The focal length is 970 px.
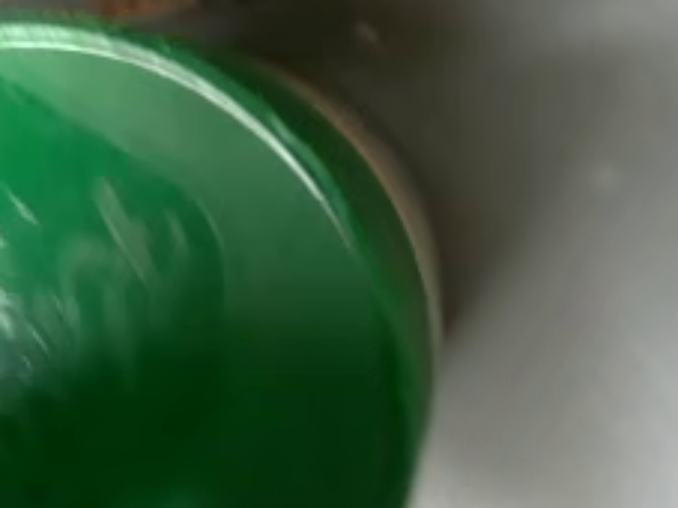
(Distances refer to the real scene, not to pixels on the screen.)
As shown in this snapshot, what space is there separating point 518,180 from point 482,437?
42 millimetres

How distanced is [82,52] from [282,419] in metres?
0.035

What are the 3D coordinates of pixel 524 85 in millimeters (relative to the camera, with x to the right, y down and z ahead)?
(28, -26, 156)

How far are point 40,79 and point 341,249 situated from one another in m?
0.029

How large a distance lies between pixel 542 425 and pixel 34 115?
0.353 ft

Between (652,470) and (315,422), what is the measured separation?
9.5cm

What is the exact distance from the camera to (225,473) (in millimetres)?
81

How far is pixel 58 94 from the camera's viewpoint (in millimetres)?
79

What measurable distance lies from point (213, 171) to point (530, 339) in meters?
0.093

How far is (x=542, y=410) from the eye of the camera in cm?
16.1

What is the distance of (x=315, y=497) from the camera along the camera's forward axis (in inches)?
3.19

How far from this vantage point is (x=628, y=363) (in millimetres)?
159

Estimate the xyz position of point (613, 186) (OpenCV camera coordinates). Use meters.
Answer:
(0.041, -0.010, 0.156)

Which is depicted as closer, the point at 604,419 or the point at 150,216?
the point at 150,216

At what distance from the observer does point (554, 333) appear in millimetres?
160

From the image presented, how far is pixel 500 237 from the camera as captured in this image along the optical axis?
159mm

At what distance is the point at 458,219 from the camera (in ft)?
0.524

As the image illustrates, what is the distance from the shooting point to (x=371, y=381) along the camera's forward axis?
0.080 m

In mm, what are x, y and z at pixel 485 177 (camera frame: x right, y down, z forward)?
(22, -12, 159)

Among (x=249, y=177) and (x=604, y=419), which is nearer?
(x=249, y=177)

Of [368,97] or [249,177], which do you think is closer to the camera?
[249,177]
